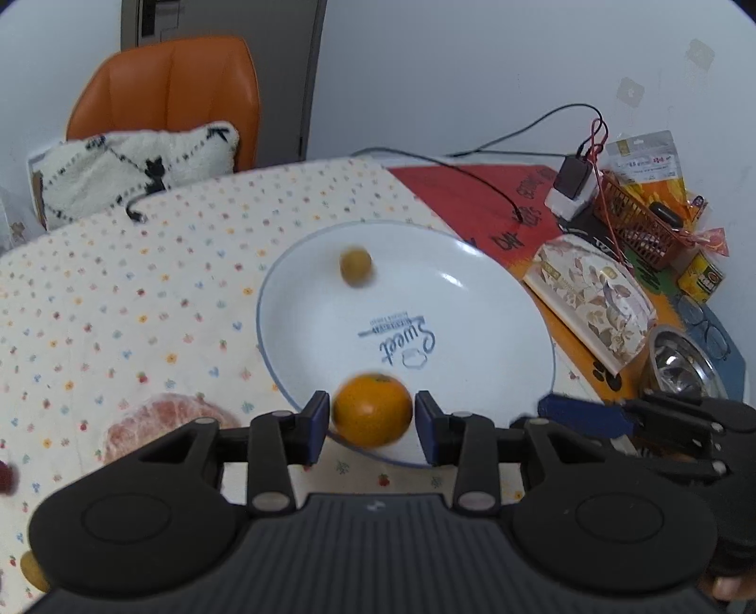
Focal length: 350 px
Input: Sweeping upward from the bottom border of the picture, would the round orange mandarin at (373, 410) be reached before the small yellow-brown round fruit at (355, 266)?
Output: yes
Input: To focus on the round orange mandarin at (373, 410) instead of the small yellow-brown round fruit at (355, 266), should a photographer set the lens farther or nearer?
Output: nearer
Input: A rangefinder aimed at the small yellow-brown round fruit at (355, 266) accidentally measured the round orange mandarin at (373, 410) instead. Is the resulting reading for the small yellow-brown round fruit at (355, 266) too high or too low?
Output: too low
Input: Using top-left origin pixel coordinates, which of the small yellow-brown round fruit at (355, 266) or the round orange mandarin at (373, 410) has the maximum vertical coordinate?
Output: the round orange mandarin
